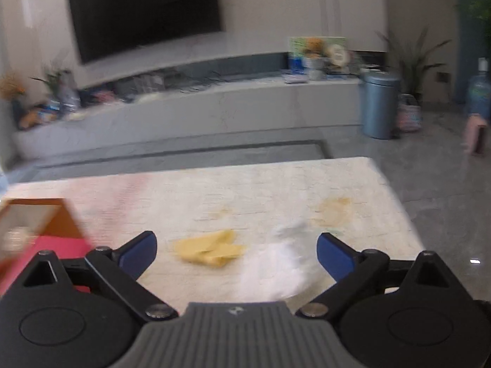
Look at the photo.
End to end, the yellow cloth at 213,250 spans about 9.2 cm.
